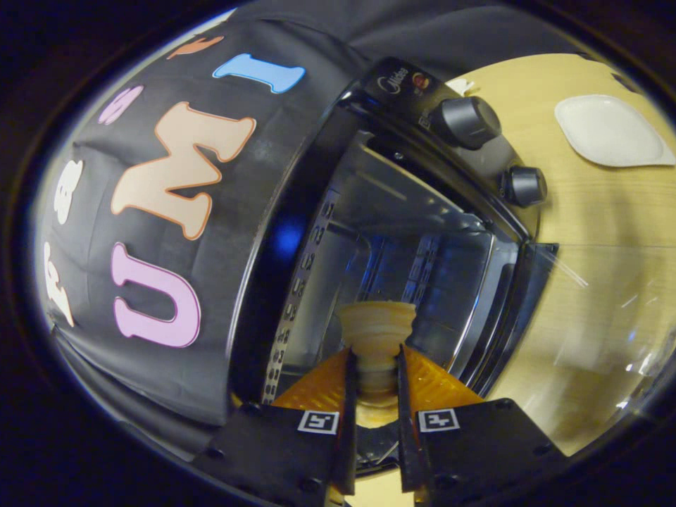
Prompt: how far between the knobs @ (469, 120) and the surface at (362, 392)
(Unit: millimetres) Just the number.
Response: 167

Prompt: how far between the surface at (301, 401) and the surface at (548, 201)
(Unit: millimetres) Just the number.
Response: 260

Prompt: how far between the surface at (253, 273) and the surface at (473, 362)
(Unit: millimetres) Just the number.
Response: 166

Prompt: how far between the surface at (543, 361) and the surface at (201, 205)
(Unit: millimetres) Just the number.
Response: 663

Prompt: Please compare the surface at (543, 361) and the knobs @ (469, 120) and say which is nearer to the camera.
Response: knobs @ (469, 120)

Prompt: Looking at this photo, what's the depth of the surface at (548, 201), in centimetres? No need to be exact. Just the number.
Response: 14

